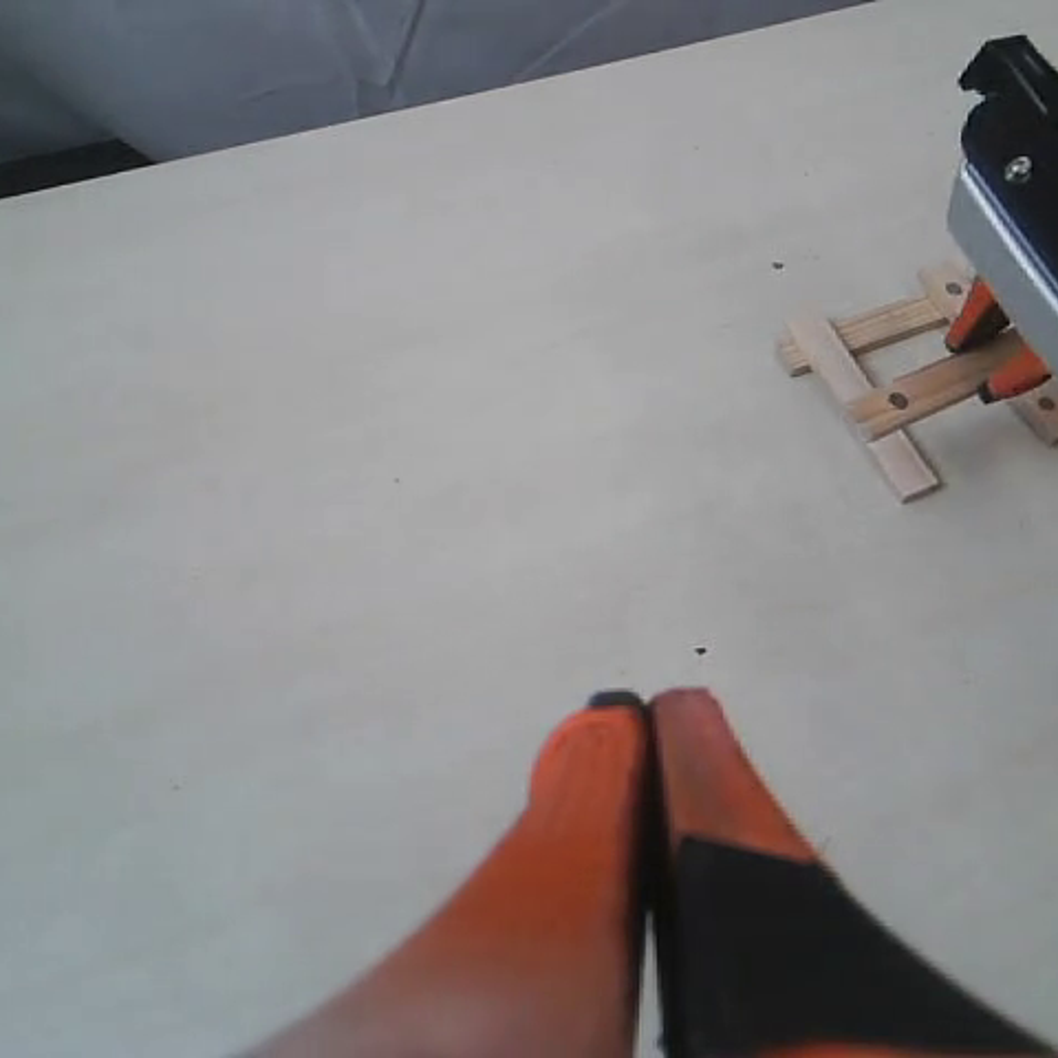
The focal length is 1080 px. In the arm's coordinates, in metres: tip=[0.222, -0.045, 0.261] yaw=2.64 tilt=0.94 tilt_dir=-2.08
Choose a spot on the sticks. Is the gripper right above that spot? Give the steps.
Sticks: at (911, 393)
Going straight down, the gripper lands at: (635, 1052)
Offset right in the picture ~ 0.115 m
Offset up in the picture ~ 0.241 m
Picture right, in the arm's axes = (cos(yaw), sin(yaw)) = (cos(2.64), sin(2.64)) = (-0.877, 0.481)
Picture up, in the arm's axes = (-sin(yaw), cos(yaw)) = (-0.481, -0.877)
Move = offset right * picture right + offset up * picture up = 0.115 * (-0.877, 0.481) + 0.241 * (-0.481, -0.877) = (-0.217, -0.156) m
Goal = tip + move = (0.222, -0.045) + (-0.217, -0.156) = (0.005, -0.201) m
Length of the move = sqrt((-0.217)**2 + (-0.156)**2) = 0.267 m
Lined up (within 0.02 m)? 0.267 >= 0.02, so no
